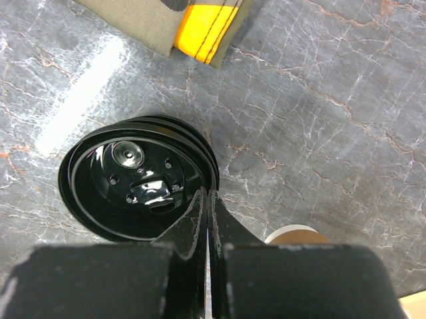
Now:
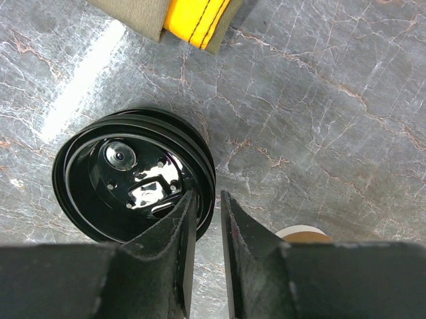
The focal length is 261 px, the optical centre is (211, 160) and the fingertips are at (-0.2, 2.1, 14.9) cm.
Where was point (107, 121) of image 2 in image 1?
[119, 126]
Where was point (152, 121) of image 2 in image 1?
[162, 126]
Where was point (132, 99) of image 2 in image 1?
[142, 108]
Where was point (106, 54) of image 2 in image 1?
[121, 68]
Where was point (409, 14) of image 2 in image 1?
[383, 36]
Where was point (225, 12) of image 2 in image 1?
[226, 32]
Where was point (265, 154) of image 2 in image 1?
[261, 158]
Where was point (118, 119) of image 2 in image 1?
[129, 124]
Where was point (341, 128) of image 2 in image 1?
[330, 134]
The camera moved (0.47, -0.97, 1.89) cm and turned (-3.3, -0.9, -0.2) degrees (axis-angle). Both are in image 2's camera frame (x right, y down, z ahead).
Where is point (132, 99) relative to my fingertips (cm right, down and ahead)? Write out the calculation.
Same point in image 1: (142, 108)
Lens distortion: small
With the camera's turn undone = (142, 108) rotated by (3.3, 0.9, 0.2) degrees = (146, 92)
Parallax in x = 146 - 132 = 14 px
Pixels from centre = 146 - 211 = -65 px
Depth = (focal length · move right - pixels from centre · move ahead) / parallax = (261 · 0.47 - (-65) · 1.89) / 14 = (122.67 - (-122.85)) / 14 = 245.52 / 14 = 17.5 cm
Right of the camera = (x - centre x) · depth / focal length = (132 - 211) · 17.5 / 261 = -5.3 cm
Down from the camera = (y - centre y) · depth / focal length = (99 - 160) · 17.5 / 261 = -4.1 cm
From the fingertips = (right, down, depth) - fingertips = (-5.3, -4.1, 17.5) - (-0.2, 2.1, 14.9) = (-5.1, -6.2, 2.6) cm
Between the fingers? no
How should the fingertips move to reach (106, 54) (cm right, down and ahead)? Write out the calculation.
Same point in image 1: (121, 68)
Lens distortion: small
With the camera's turn undone = (121, 68) rotated by (3.3, 0.9, 0.2) degrees = (124, 51)
Parallax in x = 124 - 106 = 18 px
Pixels from centre = 124 - 211 = -87 px
Depth = (focal length · move right - pixels from centre · move ahead) / parallax = (261 · 0.47 - (-87) · 1.89) / 18 = (122.67 - (-164.43)) / 18 = 287.1 / 18 = 16.0 cm
Right of the camera = (x - centre x) · depth / focal length = (106 - 211) · 16.0 / 261 = -6.4 cm
Down from the camera = (y - centre y) · depth / focal length = (54 - 160) · 16.0 / 261 = -6.5 cm
From the fingertips = (right, down, depth) - fingertips = (-6.4, -6.5, 16.0) - (-0.2, 2.1, 14.9) = (-6.2, -8.6, 1.1) cm
Between the fingers? no
